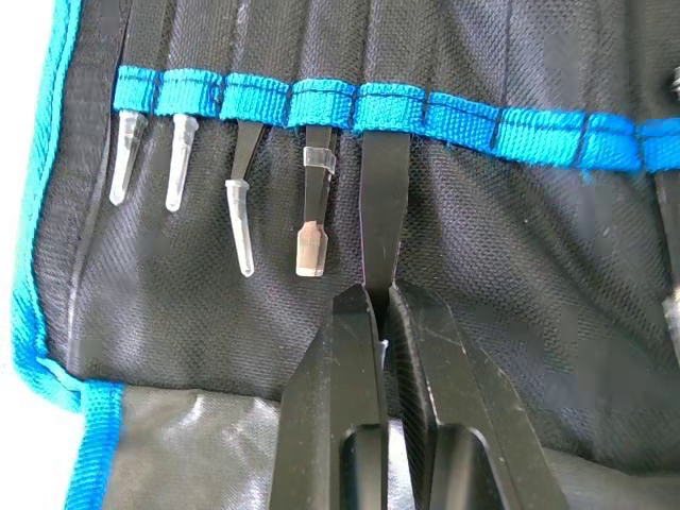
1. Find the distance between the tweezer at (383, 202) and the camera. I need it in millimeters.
103
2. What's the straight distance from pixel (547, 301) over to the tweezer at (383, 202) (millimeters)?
47
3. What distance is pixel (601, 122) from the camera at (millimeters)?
100
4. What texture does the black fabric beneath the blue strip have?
The black fabric has a fine woven, mesh-like texture.
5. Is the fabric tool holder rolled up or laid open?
Laid open
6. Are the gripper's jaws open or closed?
The gripper's jaws are nearly closed, with their tips around a flat black tool.
